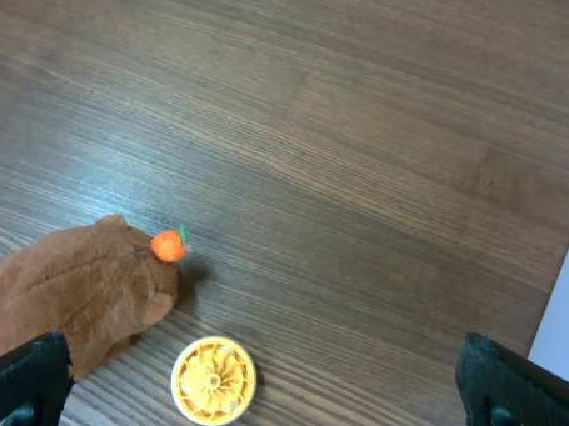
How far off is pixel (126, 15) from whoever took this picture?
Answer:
It's roughly 35.0 centimeters from the lens.
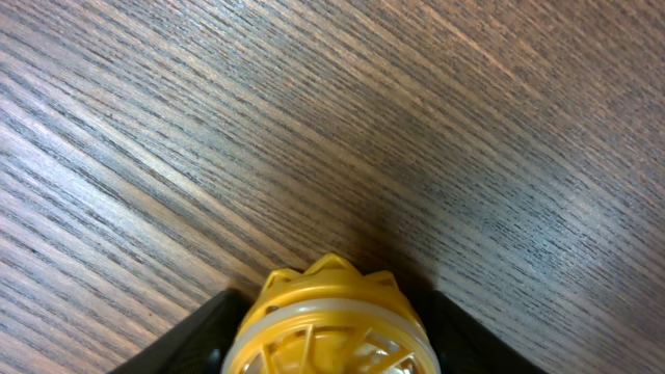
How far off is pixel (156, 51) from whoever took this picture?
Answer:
It's roughly 7.5 centimeters from the lens.
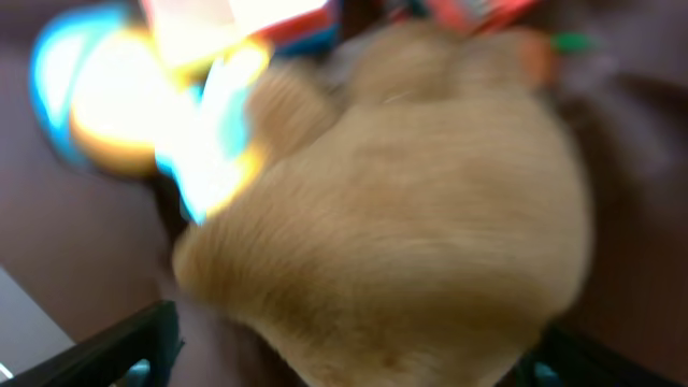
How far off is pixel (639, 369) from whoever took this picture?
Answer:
It's roughly 6.1 centimeters from the lens.
